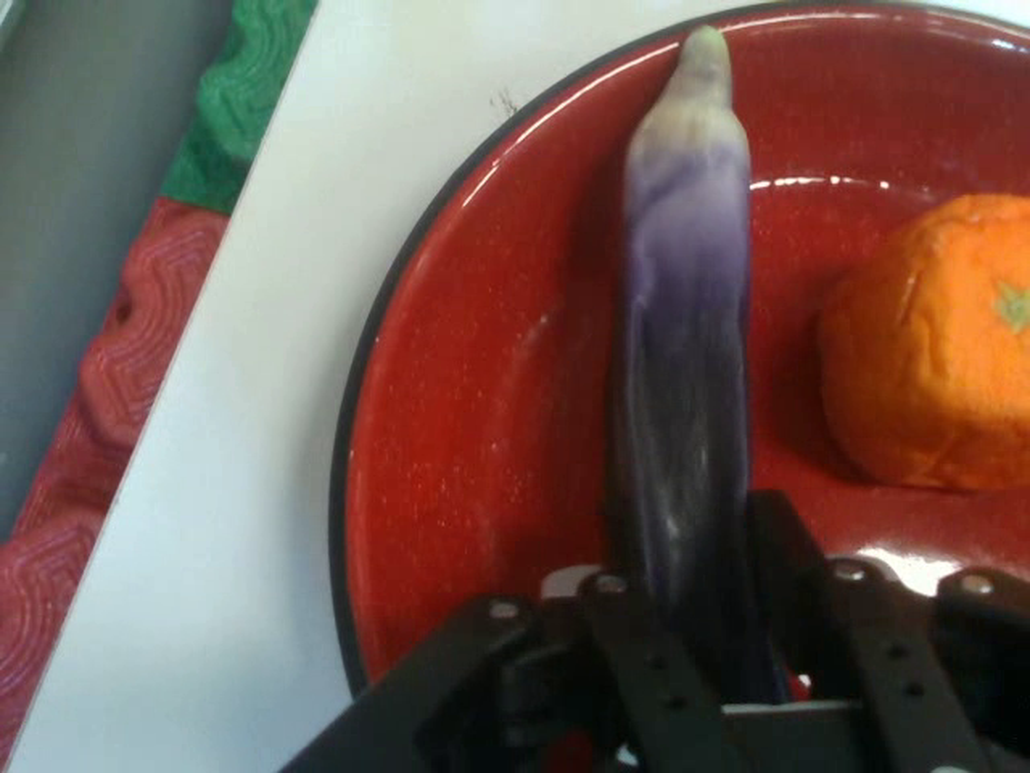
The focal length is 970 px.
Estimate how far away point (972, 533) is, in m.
0.24
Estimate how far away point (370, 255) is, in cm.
25.2
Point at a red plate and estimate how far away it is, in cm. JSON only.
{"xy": [881, 111], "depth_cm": 25.1}
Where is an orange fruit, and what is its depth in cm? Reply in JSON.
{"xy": [924, 330], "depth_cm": 20.0}
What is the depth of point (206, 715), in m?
0.22
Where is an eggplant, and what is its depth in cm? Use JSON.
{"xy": [681, 379], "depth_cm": 18.3}
